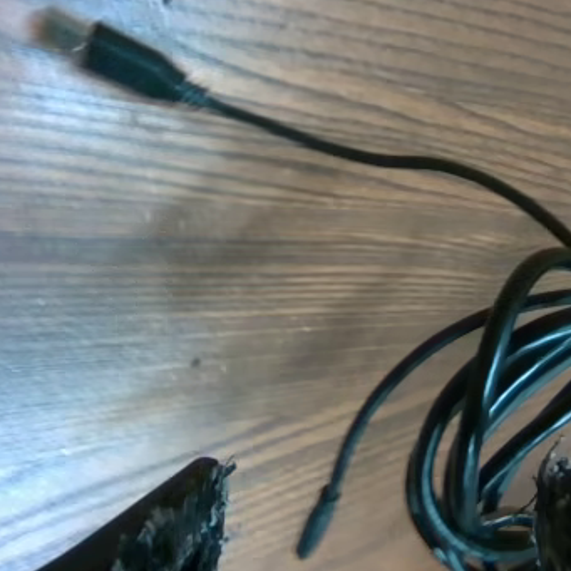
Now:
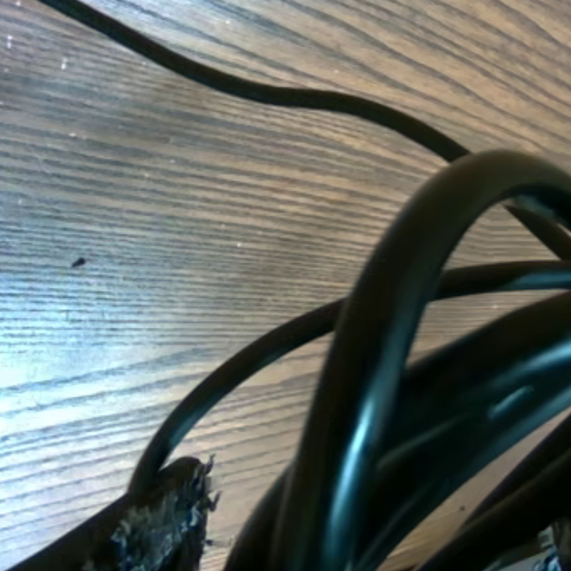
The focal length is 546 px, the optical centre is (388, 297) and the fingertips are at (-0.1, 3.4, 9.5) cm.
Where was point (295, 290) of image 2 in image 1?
[350, 357]
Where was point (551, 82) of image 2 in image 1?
[525, 161]
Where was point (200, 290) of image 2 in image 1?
[280, 369]
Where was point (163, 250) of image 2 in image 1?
[253, 343]
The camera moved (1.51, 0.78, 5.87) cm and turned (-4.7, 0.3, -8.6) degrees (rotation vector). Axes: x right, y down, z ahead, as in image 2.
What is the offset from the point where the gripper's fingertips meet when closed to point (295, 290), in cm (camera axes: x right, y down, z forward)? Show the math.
In image 1: (350, 357)
Lens distortion: small
Corrected for the turn = (350, 357) rotated by (4.7, -0.3, 8.6) degrees = (342, 306)
Disparity in x = 342 - 295 = 47 px
Pixels from centre = 342 - 388 = -46 px
Depth = (focal length · move right - pixels from centre · move ahead) / disparity = (546 · 1.51 - (-46) · 5.87) / 47 = (824.46 - (-270.02)) / 47 = 1094.48 / 47 = 23.3 cm
Right of the camera = (x - centre x) · depth / focal length = (295 - 388) · 23.3 / 546 = -4.0 cm
Down from the camera = (y - centre y) · depth / focal length = (290 - 297) · 23.3 / 546 = -0.3 cm
Offset = (right, down, depth) - fingertips = (-4.0, -0.3, 23.3) - (-0.1, 3.4, 9.5) = (-3.9, -3.7, 13.8) cm
Would closing now pinch that exact spot? no
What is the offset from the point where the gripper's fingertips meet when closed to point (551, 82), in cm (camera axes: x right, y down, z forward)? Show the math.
In image 1: (525, 161)
Lens distortion: small
Corrected for the turn = (525, 161) rotated by (4.7, -0.3, 8.6) degrees = (548, 135)
Disparity in y = 135 - 82 = 53 px
Pixels from centre = 135 - 297 = -162 px
Depth = (focal length · move down - pixels from centre · move ahead) / disparity = (546 · 0.78 - (-162) · 5.87) / 53 = (425.88 - (-950.94)) / 53 = 1376.82 / 53 = 26.0 cm
Right of the camera = (x - centre x) · depth / focal length = (551 - 388) · 26.0 / 546 = 7.8 cm
Down from the camera = (y - centre y) · depth / focal length = (82 - 297) · 26.0 / 546 = -10.2 cm
Offset = (right, down, depth) - fingertips = (7.8, -10.2, 26.0) - (-0.1, 3.4, 9.5) = (7.9, -13.6, 16.5) cm
Would closing now pinch that exact spot? no
